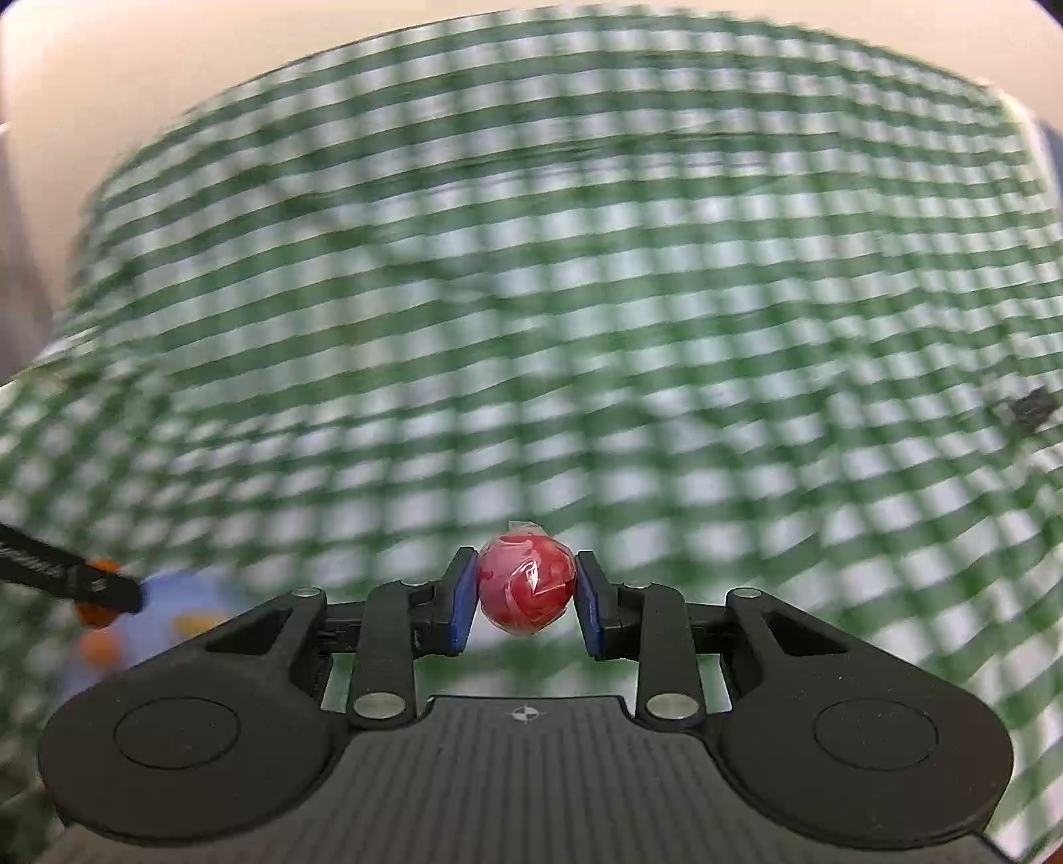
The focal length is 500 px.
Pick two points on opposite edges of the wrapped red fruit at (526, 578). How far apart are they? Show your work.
Real span: about 3.2 cm
Endpoints: (526, 522), (526, 635)
Apparent span = 635 - 522 = 113 px
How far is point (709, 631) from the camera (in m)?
0.089
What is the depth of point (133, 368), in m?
0.480
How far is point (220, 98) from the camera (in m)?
0.445
